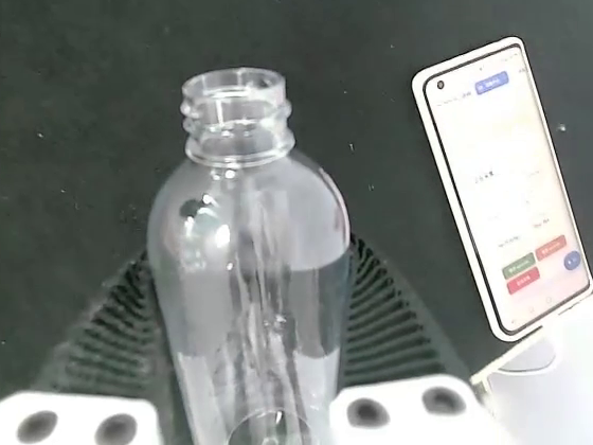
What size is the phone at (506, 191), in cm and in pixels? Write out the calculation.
Physical size ≈ 16.2 cm
Endpoints: (464, 55), (546, 316)
Apparent size = √((546 − 464)² + (316 − 55)²) = 274 px
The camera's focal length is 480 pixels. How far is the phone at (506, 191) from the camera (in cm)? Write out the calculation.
Distance from the camera = focal length × physical size ÷ apparent size = 480 × 16.2 ÷ 274 = 28.4 cm
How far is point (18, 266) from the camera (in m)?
0.208
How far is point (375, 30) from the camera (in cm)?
24.9
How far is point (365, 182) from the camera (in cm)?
24.9
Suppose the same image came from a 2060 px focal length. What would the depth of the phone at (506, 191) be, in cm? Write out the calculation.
Distance from the camera = focal length × physical size ÷ apparent size = 2060 × 16.2 ÷ 274 = 121.8 cm
